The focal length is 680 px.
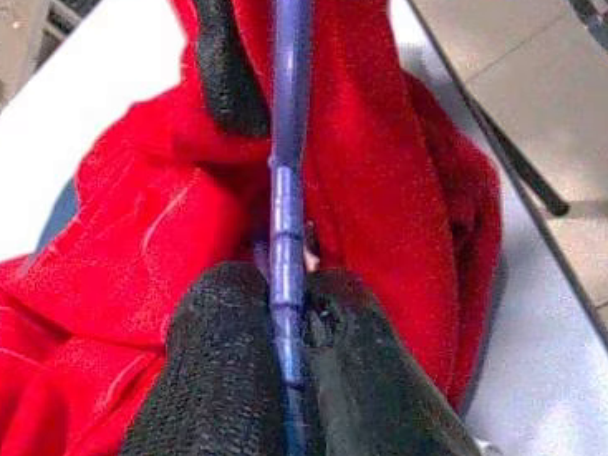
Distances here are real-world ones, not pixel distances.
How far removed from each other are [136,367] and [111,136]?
0.420 ft

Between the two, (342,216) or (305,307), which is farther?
(342,216)

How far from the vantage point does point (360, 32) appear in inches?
5.04

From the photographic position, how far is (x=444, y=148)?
0.260m

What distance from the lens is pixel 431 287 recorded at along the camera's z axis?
0.178 metres

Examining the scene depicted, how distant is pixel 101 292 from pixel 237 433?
0.162 meters

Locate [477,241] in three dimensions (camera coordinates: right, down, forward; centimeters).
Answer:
(5.9, 0.5, 24.2)

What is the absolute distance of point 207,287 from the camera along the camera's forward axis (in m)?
0.087

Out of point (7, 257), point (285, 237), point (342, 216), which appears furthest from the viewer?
point (7, 257)

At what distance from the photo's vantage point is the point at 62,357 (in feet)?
0.694

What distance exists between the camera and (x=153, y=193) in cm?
23.6

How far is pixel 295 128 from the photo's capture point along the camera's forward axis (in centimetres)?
9.8

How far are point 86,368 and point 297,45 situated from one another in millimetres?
144

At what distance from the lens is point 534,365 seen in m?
0.232

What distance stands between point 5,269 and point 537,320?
17.36 inches

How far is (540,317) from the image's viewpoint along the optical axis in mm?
238

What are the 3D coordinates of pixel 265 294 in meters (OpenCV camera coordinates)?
(-0.005, 0.009, 0.087)

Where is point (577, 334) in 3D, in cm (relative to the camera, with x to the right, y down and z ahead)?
(8.7, 3.5, 22.9)

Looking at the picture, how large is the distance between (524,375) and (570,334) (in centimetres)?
2.0

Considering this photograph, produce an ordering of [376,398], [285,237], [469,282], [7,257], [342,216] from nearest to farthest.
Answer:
[376,398]
[285,237]
[342,216]
[469,282]
[7,257]

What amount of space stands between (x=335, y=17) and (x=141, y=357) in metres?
0.120

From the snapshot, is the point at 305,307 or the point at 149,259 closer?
the point at 305,307

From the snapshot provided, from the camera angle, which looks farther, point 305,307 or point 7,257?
point 7,257
